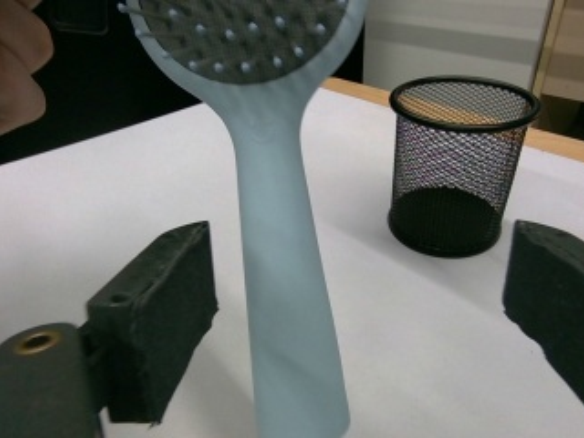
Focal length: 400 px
### Is the cup at (x=473, y=159) narrow enough to go between the gripper's fingers at their full opening of 4in?
Yep.

### To bring the cup at (x=473, y=159) to the hairbrush at (x=250, y=52), should the robot move it toward the left or the right side of the image?
Left.

### In camera depth, does carrying the hairbrush at (x=250, y=52) to the cup at (x=473, y=159) take it farther from the lens or closer to the lens?
Farther.

